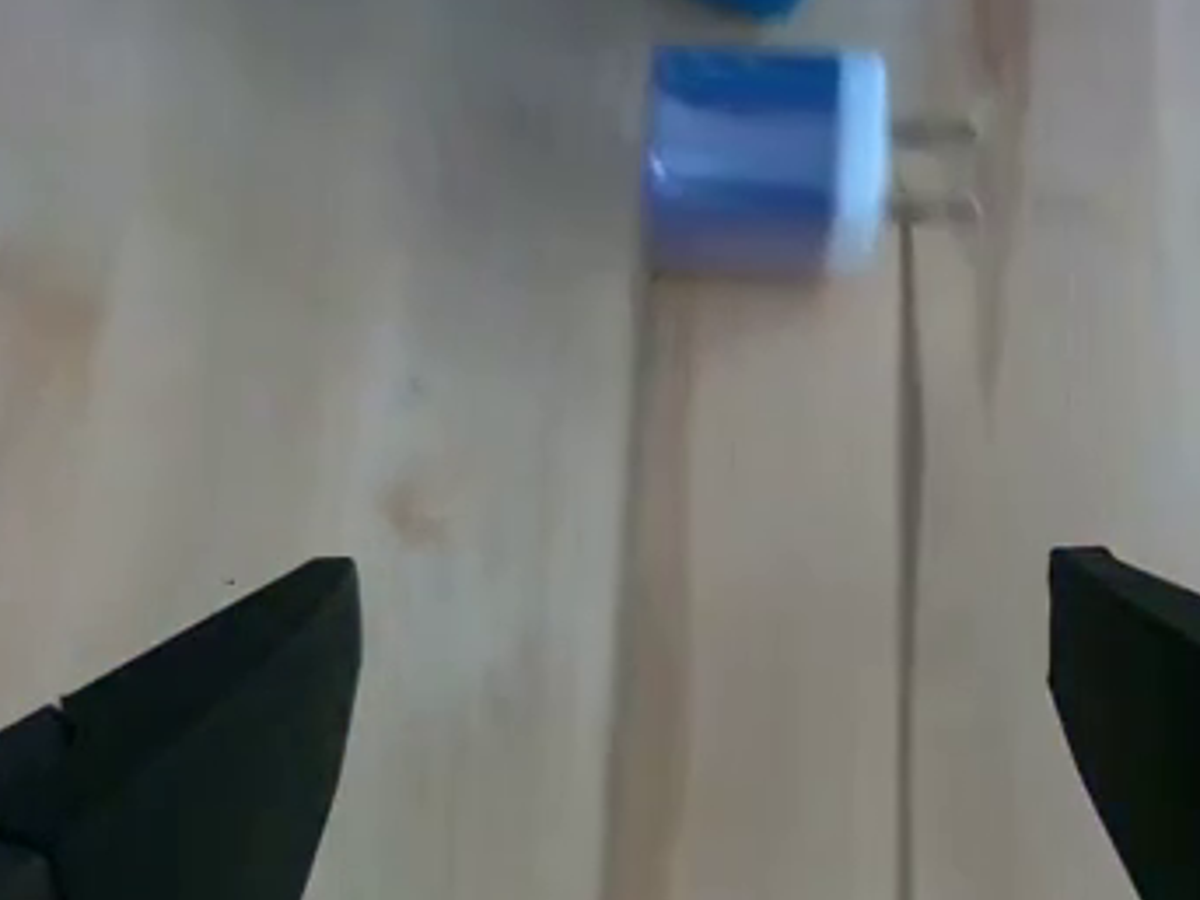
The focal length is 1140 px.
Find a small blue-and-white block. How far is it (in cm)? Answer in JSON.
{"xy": [767, 152], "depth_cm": 16.2}
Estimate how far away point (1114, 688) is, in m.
0.094
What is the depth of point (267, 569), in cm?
17.9
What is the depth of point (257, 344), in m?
0.188
